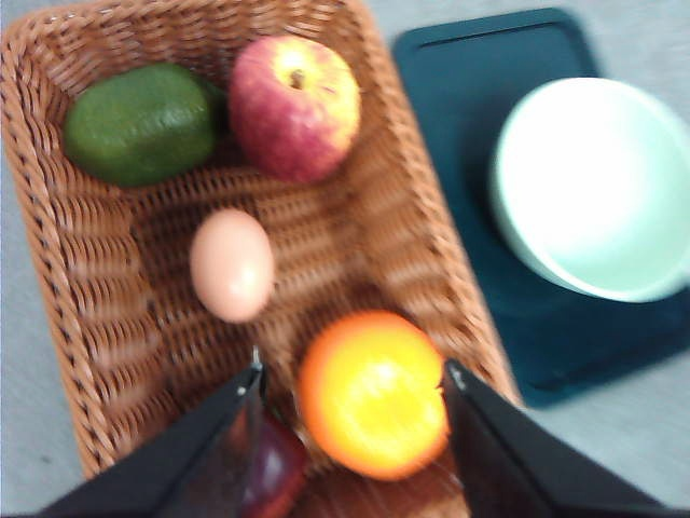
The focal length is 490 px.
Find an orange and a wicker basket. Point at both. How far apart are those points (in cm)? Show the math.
Orange: at (372, 409), depth ≈ 23.2 cm
Wicker basket: at (364, 237), depth ≈ 30.7 cm
Difference in the image plane ≈ 8.5 cm
Depth difference = 30.7 - 23.2 = 7.5 cm
Total distance = √(difference in the image plane² + depth difference²) = √(8.5² + 7.5²) = 11.3 cm
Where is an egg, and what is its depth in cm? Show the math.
Pixel: (231, 256)
Edges: (232, 209), (232, 322)
Size in the image = 322 - 209 = 113 px
Physical size ≈ 6.0 cm
Depth = focal length · physical size / size in the image = 490 · 6.0 / 113 = 26.0 cm
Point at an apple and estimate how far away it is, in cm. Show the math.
Pixel: (293, 89)
Edges: (294, 37), (294, 180)
Size in the image = 180 - 37 = 143 px
Physical size ≈ 7.5 cm
Depth = focal length · physical size / size in the image = 490 · 7.5 / 143 = 25.7 cm
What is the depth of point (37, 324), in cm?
27.2
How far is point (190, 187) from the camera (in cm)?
29.4
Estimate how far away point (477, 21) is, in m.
0.37
